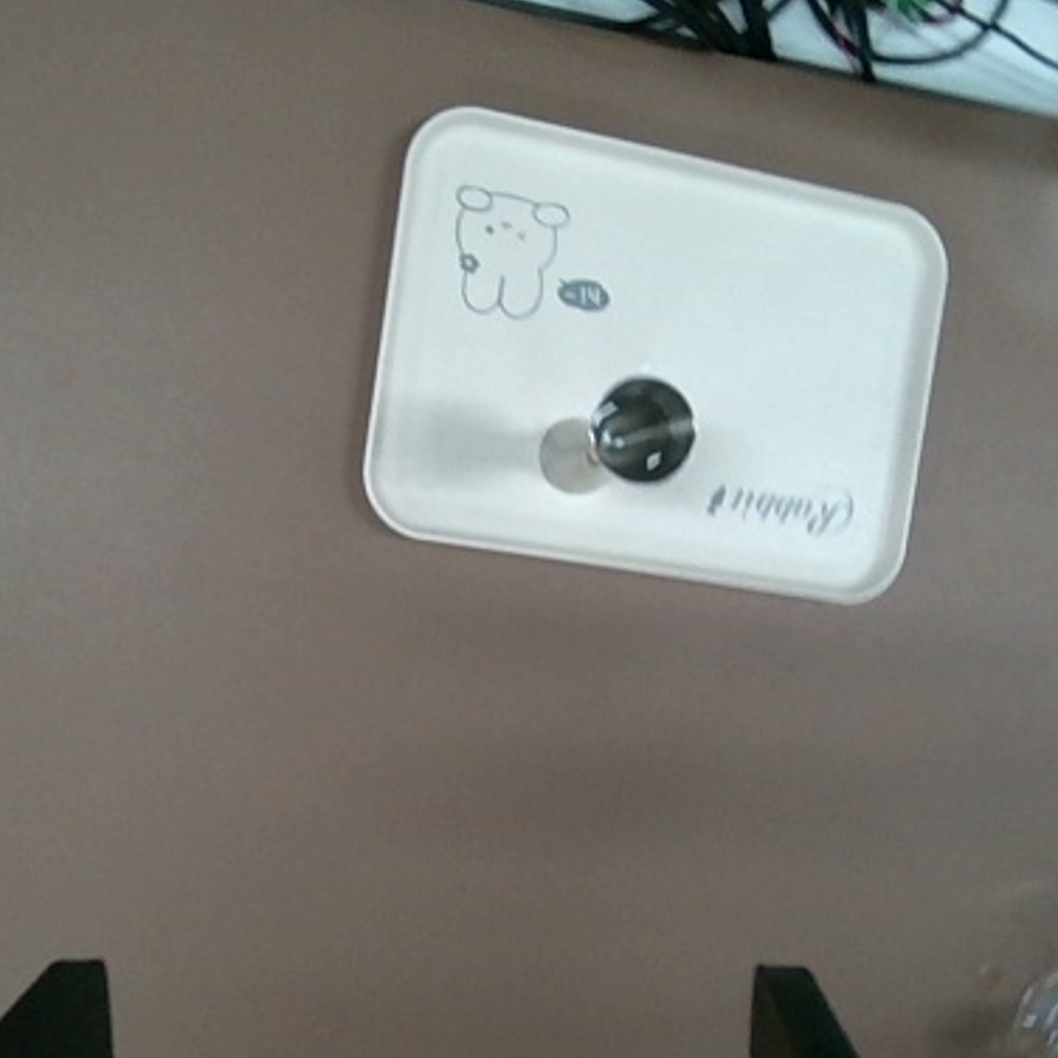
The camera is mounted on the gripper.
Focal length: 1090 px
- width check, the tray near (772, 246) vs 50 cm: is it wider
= Nope
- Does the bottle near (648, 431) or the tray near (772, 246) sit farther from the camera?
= tray
